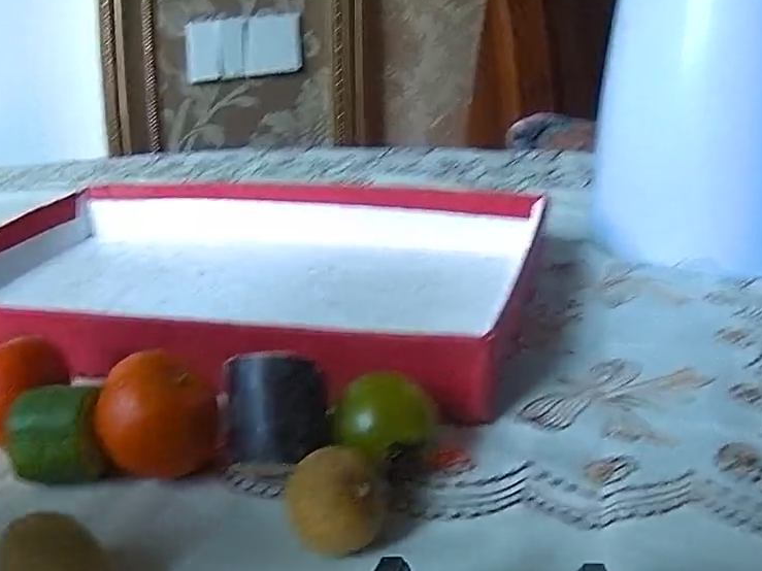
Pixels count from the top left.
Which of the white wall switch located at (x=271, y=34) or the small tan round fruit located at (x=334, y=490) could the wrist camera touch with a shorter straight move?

the small tan round fruit

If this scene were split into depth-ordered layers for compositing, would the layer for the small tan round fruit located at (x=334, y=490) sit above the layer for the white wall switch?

yes

